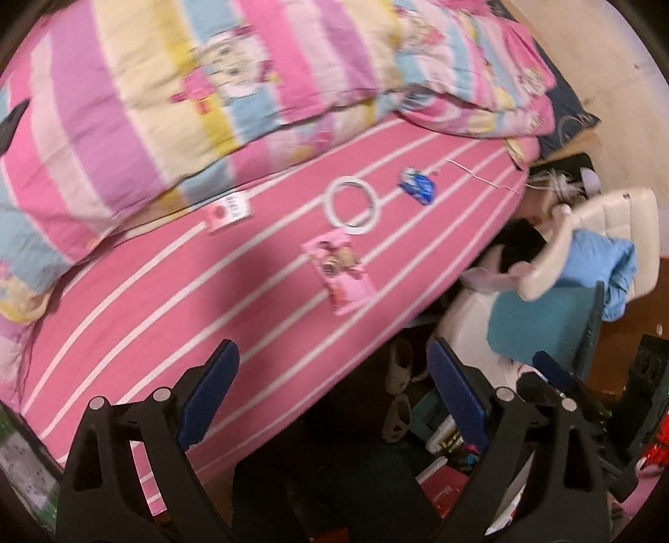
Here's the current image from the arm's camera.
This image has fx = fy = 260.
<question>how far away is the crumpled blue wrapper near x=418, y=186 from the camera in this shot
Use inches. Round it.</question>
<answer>18 in.</answer>
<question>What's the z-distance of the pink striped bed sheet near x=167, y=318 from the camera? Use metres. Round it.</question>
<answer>0.31 m.</answer>
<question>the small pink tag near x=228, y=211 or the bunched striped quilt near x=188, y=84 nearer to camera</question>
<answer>The bunched striped quilt.</answer>
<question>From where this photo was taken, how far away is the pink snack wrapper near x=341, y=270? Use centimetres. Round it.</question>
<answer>40 cm.</answer>
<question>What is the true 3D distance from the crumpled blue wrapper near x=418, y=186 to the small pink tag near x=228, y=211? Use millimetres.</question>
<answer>349 mm.</answer>
